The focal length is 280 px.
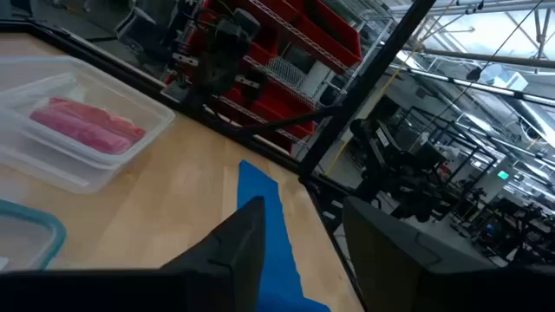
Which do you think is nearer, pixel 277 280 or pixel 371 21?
pixel 277 280

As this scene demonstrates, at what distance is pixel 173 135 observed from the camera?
1.798 ft

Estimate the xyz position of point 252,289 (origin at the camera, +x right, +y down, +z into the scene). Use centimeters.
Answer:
(-0.7, 3.7, 7.8)

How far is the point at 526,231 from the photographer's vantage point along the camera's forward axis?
3.54 m

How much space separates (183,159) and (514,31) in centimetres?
482.6

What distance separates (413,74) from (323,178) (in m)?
4.34

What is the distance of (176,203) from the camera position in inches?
15.10

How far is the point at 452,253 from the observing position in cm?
6.4

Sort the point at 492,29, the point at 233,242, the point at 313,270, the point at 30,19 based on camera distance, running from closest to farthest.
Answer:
1. the point at 233,242
2. the point at 313,270
3. the point at 30,19
4. the point at 492,29

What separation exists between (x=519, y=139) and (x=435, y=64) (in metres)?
1.77

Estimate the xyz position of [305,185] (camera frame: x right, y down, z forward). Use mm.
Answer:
(71, 72, 766)

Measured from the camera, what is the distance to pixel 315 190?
2.586 ft

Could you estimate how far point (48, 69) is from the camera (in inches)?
16.36

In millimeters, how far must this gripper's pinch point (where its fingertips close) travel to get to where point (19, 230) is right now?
259

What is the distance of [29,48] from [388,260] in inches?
27.07

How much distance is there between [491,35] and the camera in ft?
12.56

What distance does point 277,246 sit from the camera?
436 mm

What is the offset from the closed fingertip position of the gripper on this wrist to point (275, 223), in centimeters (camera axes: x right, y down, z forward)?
(-1.7, 9.4, 38.1)

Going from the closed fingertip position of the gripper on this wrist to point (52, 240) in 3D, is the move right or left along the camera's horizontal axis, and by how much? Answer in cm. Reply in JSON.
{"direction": "left", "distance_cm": 20.3}

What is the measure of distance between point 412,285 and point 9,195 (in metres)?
0.34

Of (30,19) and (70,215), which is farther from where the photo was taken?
(30,19)

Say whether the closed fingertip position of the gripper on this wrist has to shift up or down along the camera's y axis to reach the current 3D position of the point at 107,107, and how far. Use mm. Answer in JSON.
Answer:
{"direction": "up", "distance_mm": 110}

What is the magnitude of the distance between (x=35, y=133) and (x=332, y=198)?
28.83 inches

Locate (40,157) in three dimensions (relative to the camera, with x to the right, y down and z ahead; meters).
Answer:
(-0.270, -0.001, 0.314)

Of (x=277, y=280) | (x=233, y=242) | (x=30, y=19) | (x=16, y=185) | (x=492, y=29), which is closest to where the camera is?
(x=233, y=242)

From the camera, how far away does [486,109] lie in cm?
441.2

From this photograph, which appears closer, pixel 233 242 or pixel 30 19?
pixel 233 242
